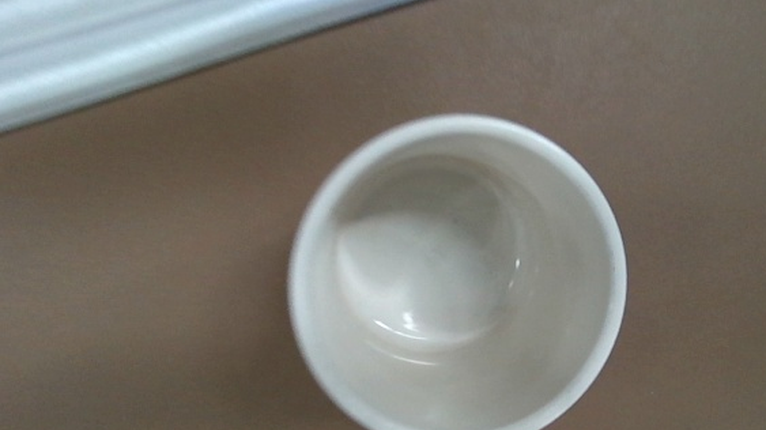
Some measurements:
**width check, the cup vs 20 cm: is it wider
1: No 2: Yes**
1: No

